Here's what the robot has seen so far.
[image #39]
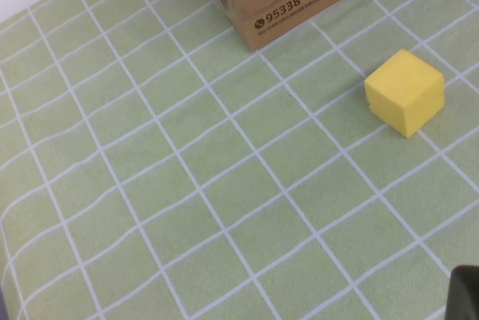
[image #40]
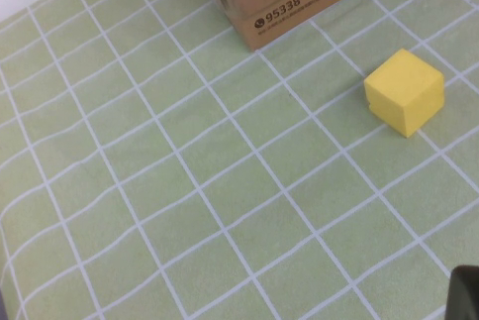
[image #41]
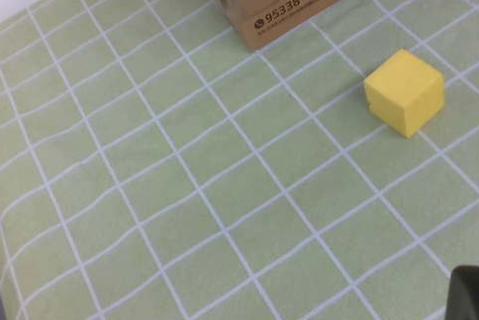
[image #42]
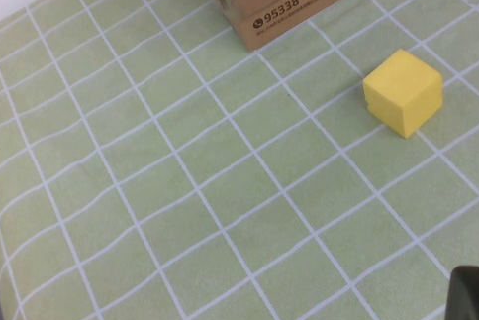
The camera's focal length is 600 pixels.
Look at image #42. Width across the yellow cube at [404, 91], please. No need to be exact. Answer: 5 centimetres
